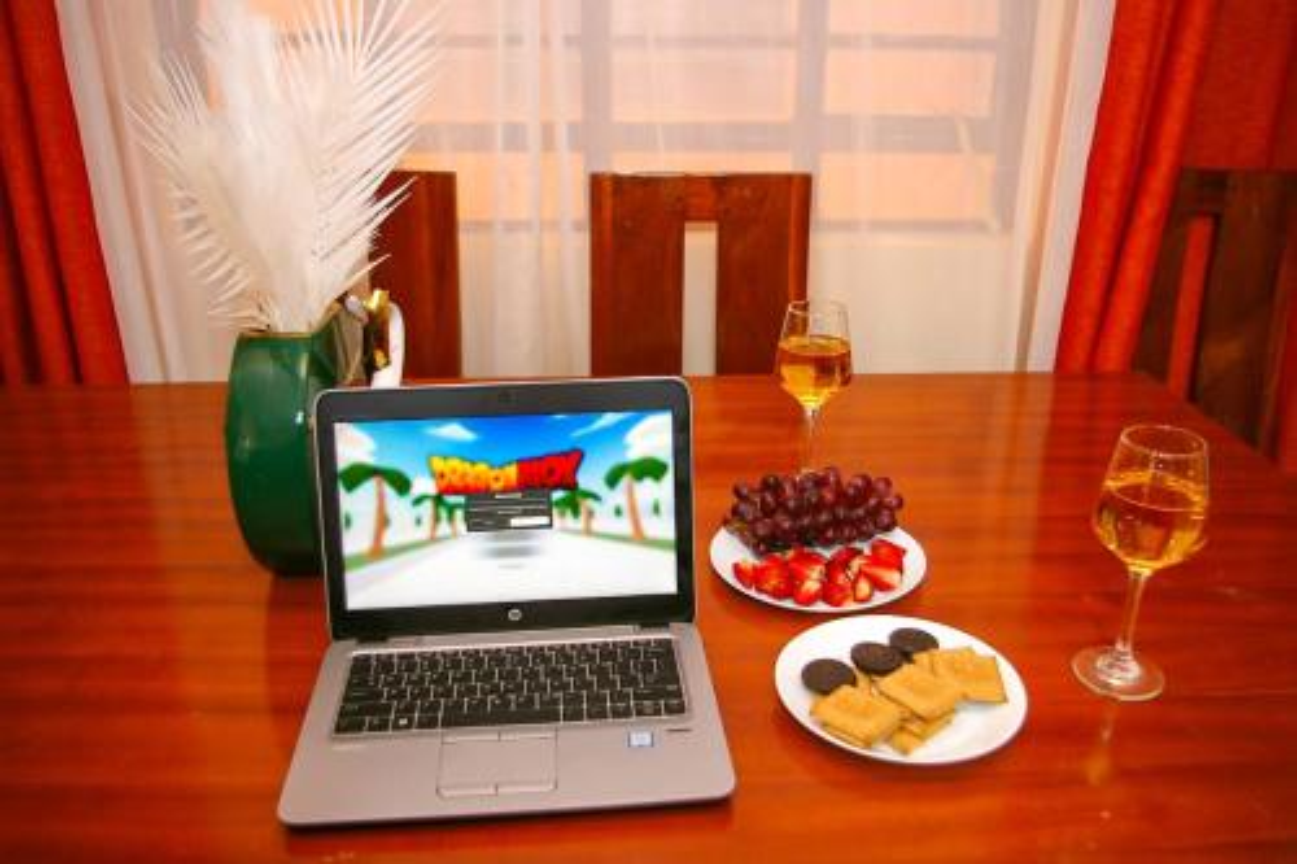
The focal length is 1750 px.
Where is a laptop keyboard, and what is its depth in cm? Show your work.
Pixel: (509, 686)
Edges: (343, 696), (678, 675)
Apparent span = √((678 − 343)² + (696 − 675)²) = 336 px
True span ≈ 25.7 cm
Depth = focal length × true span ÷ apparent span = 1750 × 25.7 ÷ 336 = 133.9 cm
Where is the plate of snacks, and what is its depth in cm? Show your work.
Pixel: (901, 688)
Edges: (776, 670), (1025, 709)
Apparent span = √((1025 − 776)² + (709 − 670)²) = 252 px
True span ≈ 19.0 cm
Depth = focal length × true span ÷ apparent span = 1750 × 19.0 ÷ 252 = 131.9 cm
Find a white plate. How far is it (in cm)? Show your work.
Pixel: (942, 745)
Edges: (779, 652), (1020, 725)
Apparent span = √((1020 − 779)² + (725 − 652)²) = 252 px
True span ≈ 18.8 cm
Depth = focal length × true span ÷ apparent span = 1750 × 18.8 ÷ 252 = 130.6 cm
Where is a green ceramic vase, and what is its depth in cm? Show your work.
Pixel: (281, 439)
Edges: (271, 569), (289, 336)
Apparent span = √((289 − 271)² + (569 − 336)²) = 234 px
True span ≈ 19.9 cm
Depth = focal length × true span ÷ apparent span = 1750 × 19.9 ÷ 234 = 148.8 cm
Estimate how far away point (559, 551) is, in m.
1.409
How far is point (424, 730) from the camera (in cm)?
129.1
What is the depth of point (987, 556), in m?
1.572
